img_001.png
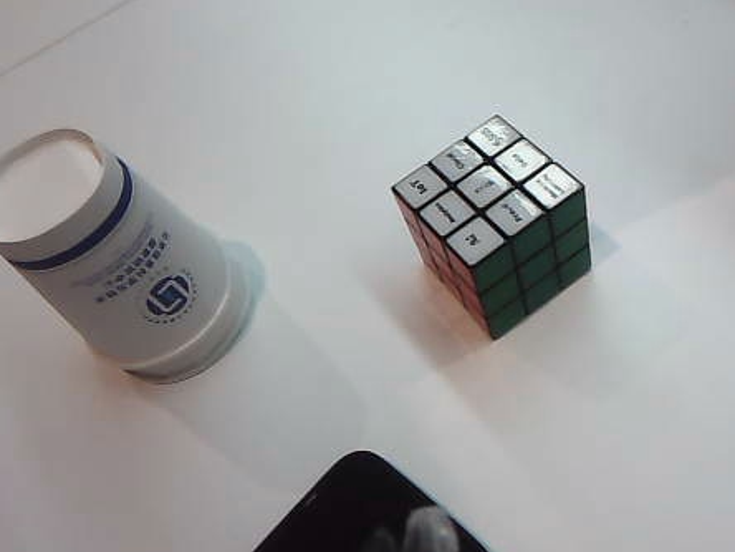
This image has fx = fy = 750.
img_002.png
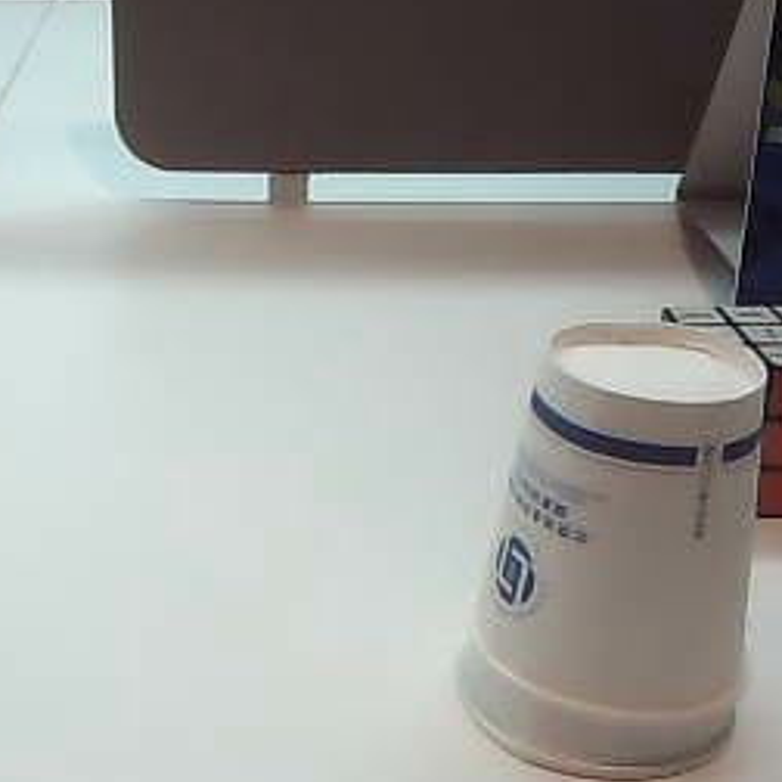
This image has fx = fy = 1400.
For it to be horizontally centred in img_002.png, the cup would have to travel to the left.
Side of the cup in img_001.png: left.
